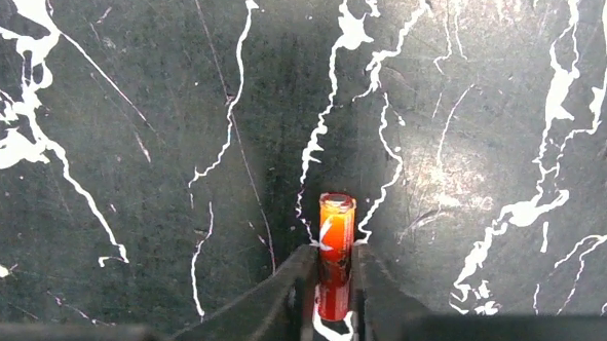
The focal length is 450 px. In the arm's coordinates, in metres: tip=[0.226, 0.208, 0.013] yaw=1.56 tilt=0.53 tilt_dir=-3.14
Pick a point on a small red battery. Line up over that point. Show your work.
Small red battery: at (336, 219)
Where the gripper would land: (331, 253)
Offset right in the picture ≈ 0.002 m
Offset up in the picture ≈ 0.015 m
Picture right, in the arm's axes = (cos(yaw), sin(yaw)) = (cos(1.56), sin(1.56)) = (0.011, 1.000)
Picture up, in the arm's axes = (-sin(yaw), cos(yaw)) = (-1.000, 0.011)
Move = offset right × picture right + offset up × picture up = 0.002 × (0.011, 1.000) + 0.015 × (-1.000, 0.011) = (-0.015, 0.002) m
New position = tip + move = (0.226, 0.208) + (-0.015, 0.002) = (0.211, 0.210) m
Distance to move = √((-0.015)² + 0.002²) = 0.015 m
Already lined up (within 0.02 m)? 0.015 < 0.02, so yes
